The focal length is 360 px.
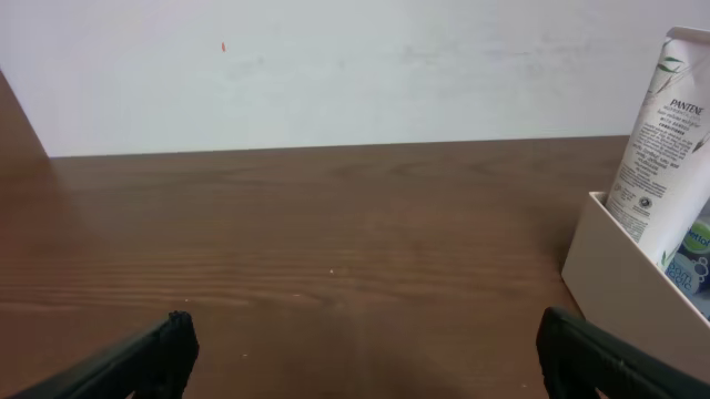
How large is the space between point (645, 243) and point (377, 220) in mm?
253

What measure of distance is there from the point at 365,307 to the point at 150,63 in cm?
50.2

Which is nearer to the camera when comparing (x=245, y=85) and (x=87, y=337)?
(x=87, y=337)

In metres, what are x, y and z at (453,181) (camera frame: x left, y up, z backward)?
(-0.132, 0.027, -0.502)

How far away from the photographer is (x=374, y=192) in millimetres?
484

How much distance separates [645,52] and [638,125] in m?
0.419

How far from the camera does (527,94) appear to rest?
1.876ft

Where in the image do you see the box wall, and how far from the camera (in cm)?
[621, 277], 24.2 cm

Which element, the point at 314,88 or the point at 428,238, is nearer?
the point at 428,238

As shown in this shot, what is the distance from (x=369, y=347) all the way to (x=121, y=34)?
0.563 metres

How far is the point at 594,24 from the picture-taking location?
0.516 metres

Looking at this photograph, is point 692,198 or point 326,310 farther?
point 326,310

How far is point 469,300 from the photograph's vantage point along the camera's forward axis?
1.038 ft

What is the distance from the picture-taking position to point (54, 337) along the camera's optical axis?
302 millimetres

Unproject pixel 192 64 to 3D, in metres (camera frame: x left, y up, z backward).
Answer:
(0.254, 0.208, -0.548)

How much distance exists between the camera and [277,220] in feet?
1.436

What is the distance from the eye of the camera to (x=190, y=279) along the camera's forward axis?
35.6 cm

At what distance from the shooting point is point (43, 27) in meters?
0.521
